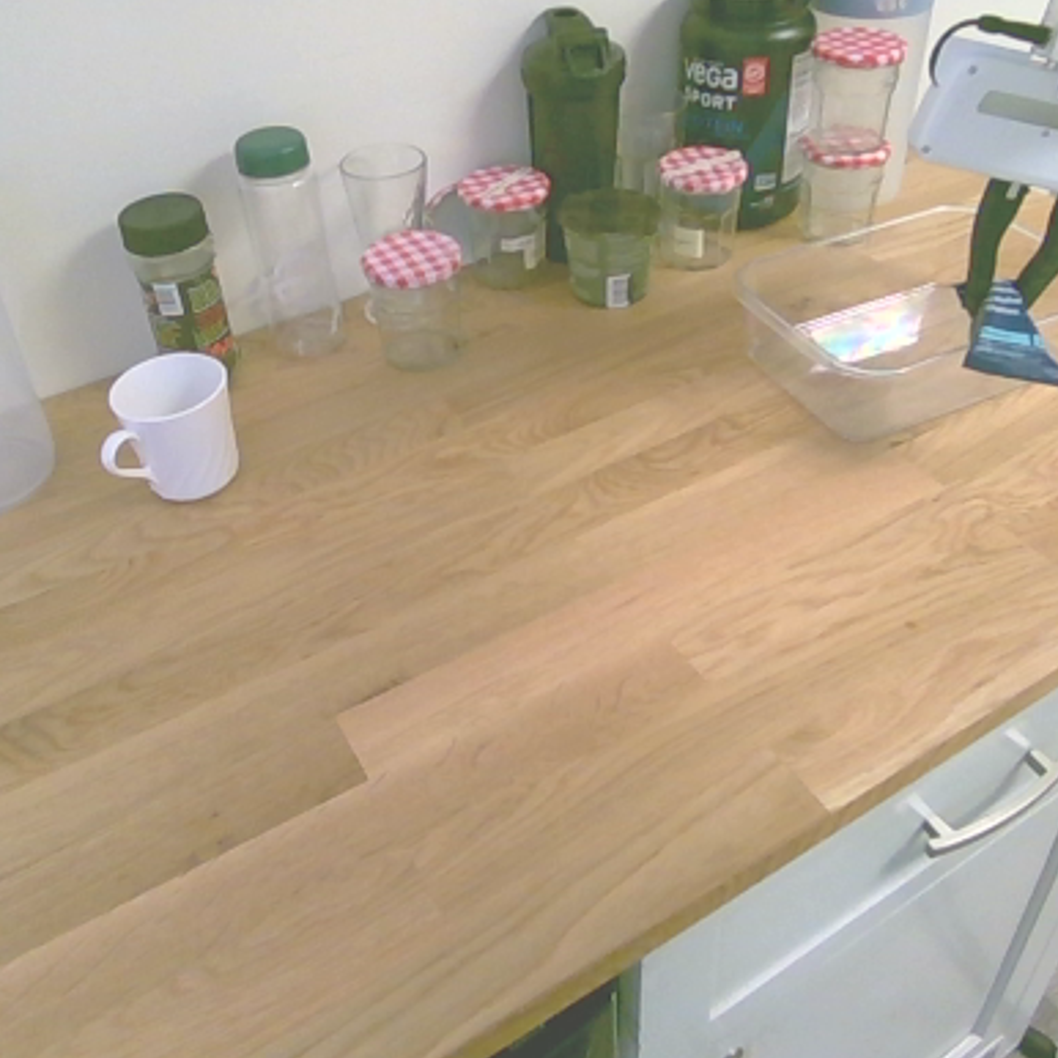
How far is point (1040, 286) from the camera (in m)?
0.75
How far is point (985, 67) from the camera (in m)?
0.69
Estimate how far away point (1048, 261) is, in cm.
74.4
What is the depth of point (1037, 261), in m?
0.75
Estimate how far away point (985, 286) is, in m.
0.76
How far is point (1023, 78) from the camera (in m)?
0.69
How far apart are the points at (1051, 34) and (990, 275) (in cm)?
16.1
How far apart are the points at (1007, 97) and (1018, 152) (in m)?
0.04
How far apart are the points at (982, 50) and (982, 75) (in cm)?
1.5
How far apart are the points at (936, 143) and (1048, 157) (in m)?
0.07
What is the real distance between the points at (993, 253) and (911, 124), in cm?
10.7
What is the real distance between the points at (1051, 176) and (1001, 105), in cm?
6.0
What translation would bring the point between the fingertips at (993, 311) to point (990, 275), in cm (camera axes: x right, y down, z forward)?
-1.2, -2.3, -2.2
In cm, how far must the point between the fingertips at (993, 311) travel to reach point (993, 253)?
4.9
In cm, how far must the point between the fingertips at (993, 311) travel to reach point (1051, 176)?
10.5
